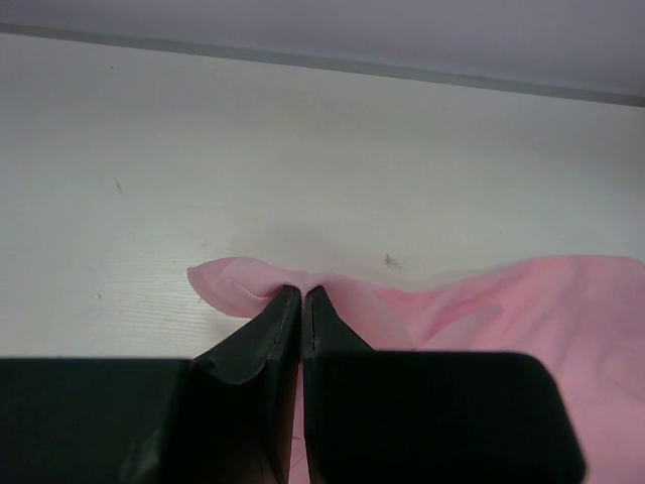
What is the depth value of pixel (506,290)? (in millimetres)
Approximately 422 millimetres.
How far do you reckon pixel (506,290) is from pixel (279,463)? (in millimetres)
Approximately 404 millimetres.
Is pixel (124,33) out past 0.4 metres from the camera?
Yep.
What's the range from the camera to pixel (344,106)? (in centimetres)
Approximately 48.6 centimetres.
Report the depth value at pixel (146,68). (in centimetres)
Approximately 46.4 centimetres.
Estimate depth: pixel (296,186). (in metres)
Approximately 0.436 metres.
